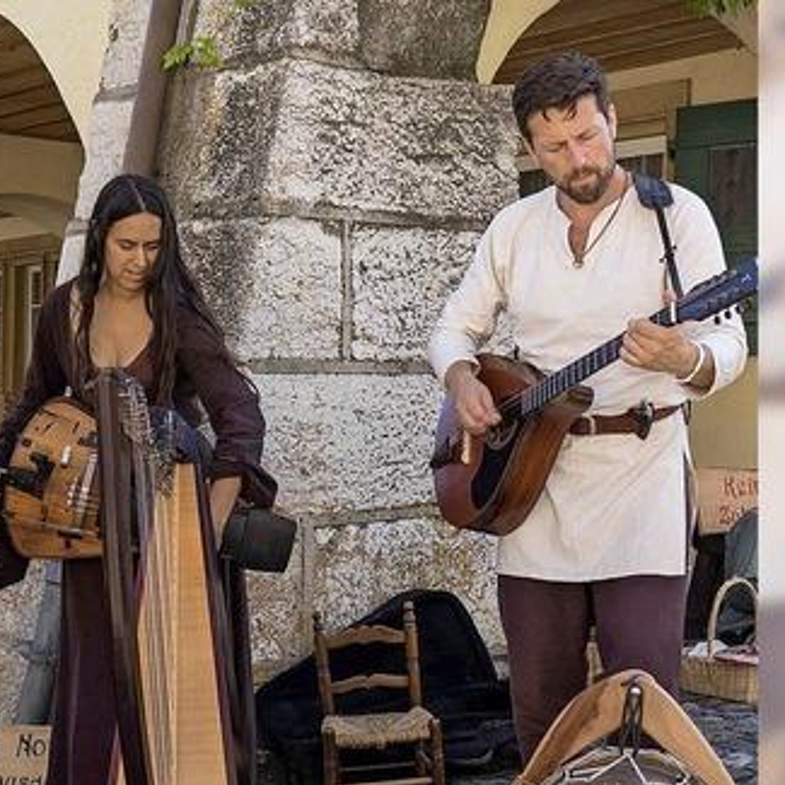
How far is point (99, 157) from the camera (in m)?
5.248
